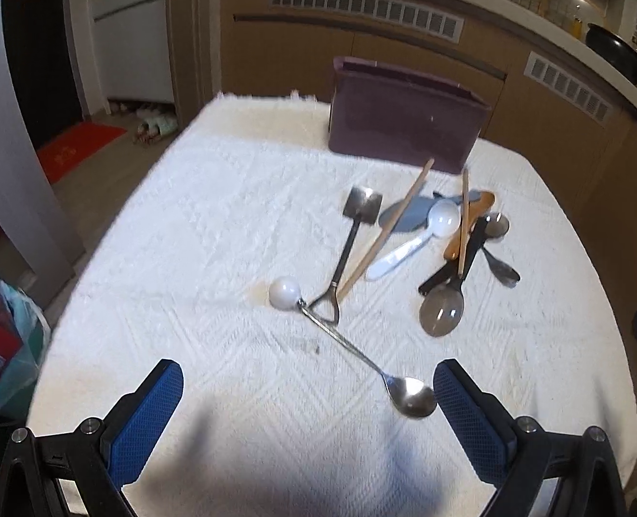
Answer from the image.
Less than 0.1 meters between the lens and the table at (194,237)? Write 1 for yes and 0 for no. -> 0
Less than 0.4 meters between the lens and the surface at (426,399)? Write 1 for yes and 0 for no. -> 1
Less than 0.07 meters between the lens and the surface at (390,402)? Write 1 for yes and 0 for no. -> 0
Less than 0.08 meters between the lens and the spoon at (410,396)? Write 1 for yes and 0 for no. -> 0
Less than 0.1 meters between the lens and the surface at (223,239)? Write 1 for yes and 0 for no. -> 0
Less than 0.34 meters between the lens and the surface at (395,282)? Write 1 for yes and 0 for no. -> 1
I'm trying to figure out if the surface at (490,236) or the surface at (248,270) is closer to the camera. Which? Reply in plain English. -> Checking the surface at (490,236) against the surface at (248,270), the one with less depth is the surface at (248,270).
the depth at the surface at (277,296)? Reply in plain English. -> Along the camera's viewing axis, the surface at (277,296) is 0.19 meters out.
